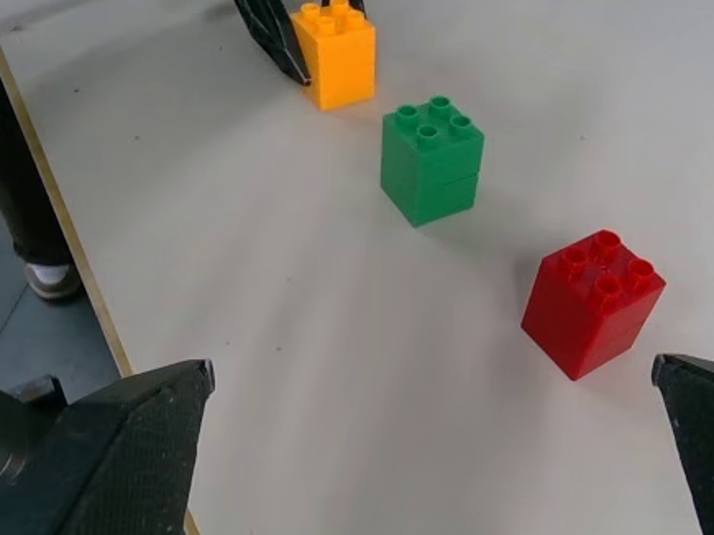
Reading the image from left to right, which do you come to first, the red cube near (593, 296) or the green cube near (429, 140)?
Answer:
the green cube
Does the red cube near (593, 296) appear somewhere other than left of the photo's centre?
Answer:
yes
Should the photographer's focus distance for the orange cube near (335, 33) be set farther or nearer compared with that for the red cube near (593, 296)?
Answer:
farther
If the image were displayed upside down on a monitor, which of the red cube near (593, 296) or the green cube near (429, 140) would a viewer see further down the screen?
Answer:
the green cube
